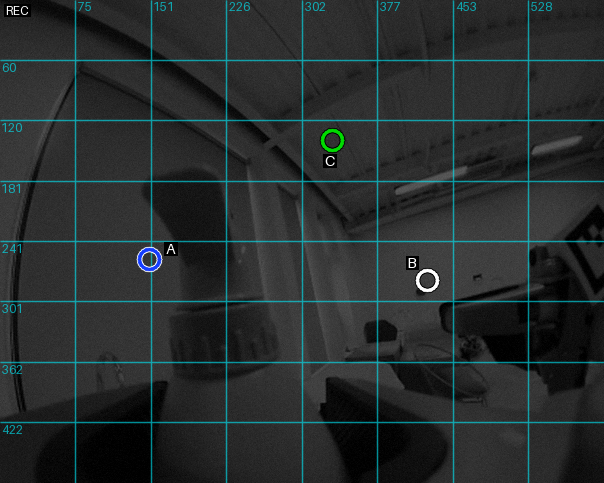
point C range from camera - 8 ft.
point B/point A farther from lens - Point B.
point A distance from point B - 15 ft.
